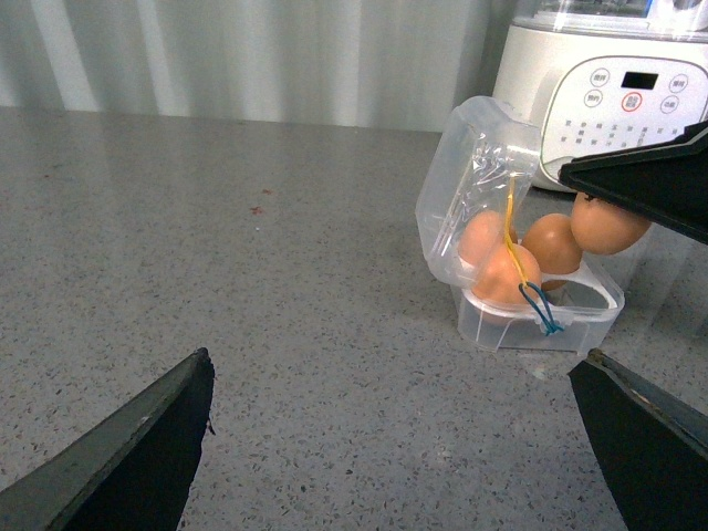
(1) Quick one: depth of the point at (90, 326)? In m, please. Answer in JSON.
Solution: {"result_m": 0.280}
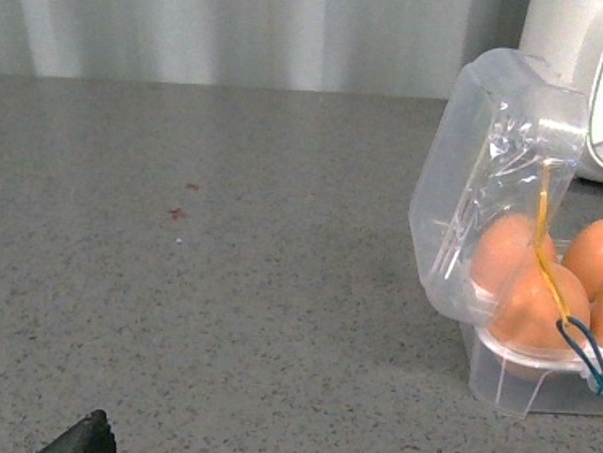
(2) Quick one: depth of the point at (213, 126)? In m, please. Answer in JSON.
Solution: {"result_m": 0.637}
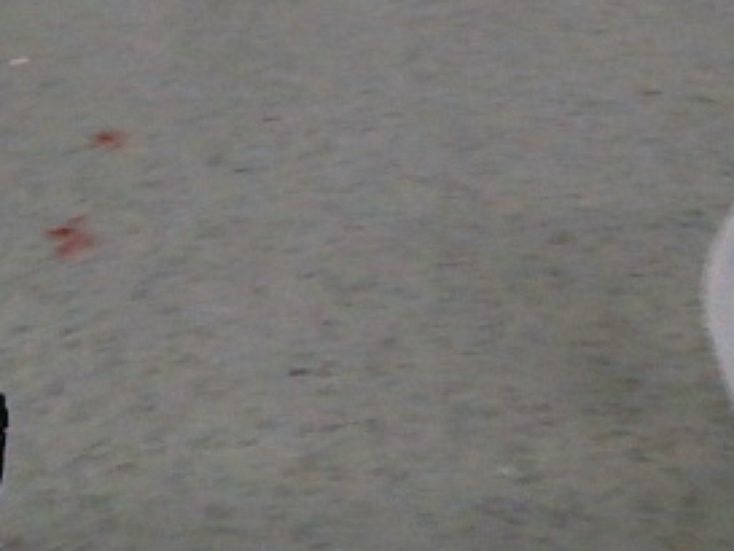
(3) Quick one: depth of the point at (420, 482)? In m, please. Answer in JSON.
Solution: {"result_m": 0.223}
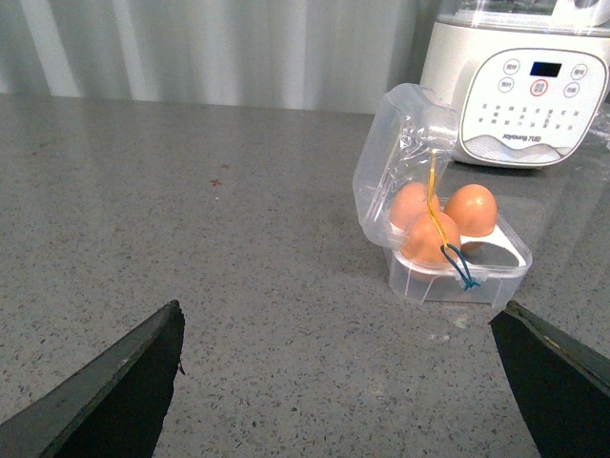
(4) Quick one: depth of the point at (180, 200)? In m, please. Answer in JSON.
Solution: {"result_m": 0.395}
